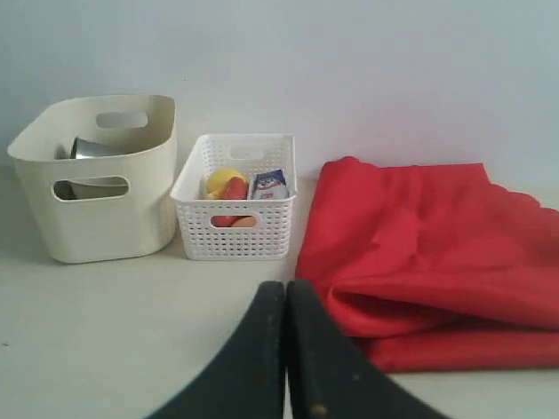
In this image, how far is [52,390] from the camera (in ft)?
1.248

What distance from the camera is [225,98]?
0.677 m

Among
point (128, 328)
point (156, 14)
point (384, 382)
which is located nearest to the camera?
point (384, 382)

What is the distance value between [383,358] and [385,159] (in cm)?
38.2

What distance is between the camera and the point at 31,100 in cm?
71.8

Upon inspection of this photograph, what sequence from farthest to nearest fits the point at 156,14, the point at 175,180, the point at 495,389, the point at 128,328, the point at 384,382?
the point at 156,14 → the point at 175,180 → the point at 128,328 → the point at 495,389 → the point at 384,382

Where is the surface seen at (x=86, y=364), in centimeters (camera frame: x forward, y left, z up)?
(40.3, 17.3, -13.9)

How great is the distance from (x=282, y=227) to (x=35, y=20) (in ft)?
1.614

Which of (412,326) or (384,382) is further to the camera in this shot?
(412,326)

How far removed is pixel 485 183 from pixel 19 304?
61.9 cm

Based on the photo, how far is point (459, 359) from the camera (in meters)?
0.391

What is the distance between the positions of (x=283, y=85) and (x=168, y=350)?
411mm

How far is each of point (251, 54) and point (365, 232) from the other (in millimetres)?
309

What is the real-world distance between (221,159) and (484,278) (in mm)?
418

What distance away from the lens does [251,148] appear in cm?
68.1

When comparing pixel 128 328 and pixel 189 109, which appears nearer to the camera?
pixel 128 328

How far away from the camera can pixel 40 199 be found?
0.473m

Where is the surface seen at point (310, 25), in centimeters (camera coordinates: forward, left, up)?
(60.2, -4.3, 25.7)

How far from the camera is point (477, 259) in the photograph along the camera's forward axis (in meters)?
0.487

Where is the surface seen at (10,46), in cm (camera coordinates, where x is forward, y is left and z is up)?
(67.2, 41.6, 25.2)

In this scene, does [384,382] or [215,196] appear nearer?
[384,382]

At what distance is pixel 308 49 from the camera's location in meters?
0.621

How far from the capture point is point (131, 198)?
487 mm
